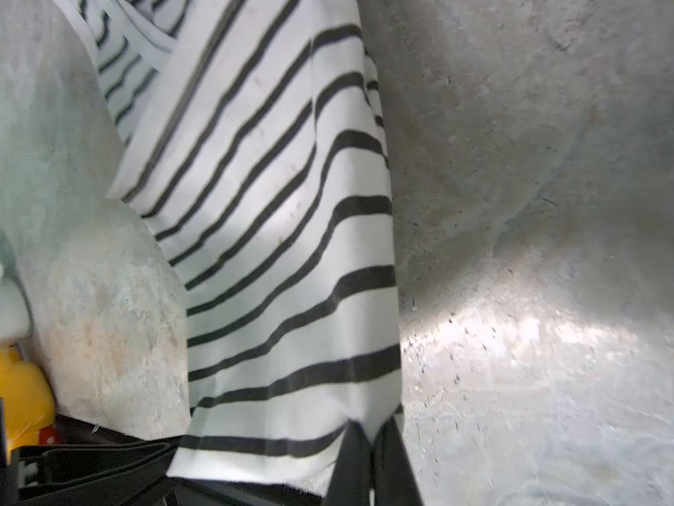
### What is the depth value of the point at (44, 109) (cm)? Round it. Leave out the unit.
36

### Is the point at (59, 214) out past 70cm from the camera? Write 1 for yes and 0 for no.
0

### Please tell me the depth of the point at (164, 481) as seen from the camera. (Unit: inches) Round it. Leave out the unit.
8

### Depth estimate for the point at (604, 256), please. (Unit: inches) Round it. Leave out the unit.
5

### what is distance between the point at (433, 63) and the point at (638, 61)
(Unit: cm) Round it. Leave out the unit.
7

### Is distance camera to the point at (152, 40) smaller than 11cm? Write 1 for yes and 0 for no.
0

